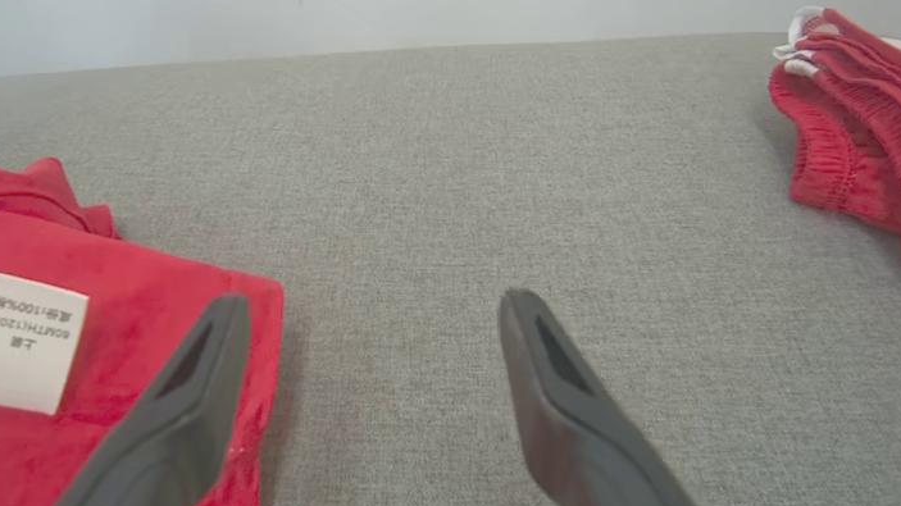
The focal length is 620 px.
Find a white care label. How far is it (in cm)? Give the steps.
Location: (17, 346)
Edge pixels: (0, 405), (33, 281)
Span in pixels = √((33 − 0)² + (405 − 281)²) = 128 px
Real span ≈ 3.3 cm
Distance = focal length × real span / span in pixels = 620 × 3.3 / 128 = 16.0 cm
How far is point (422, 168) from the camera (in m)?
0.294
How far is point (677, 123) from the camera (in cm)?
31.3
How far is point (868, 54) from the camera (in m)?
0.251
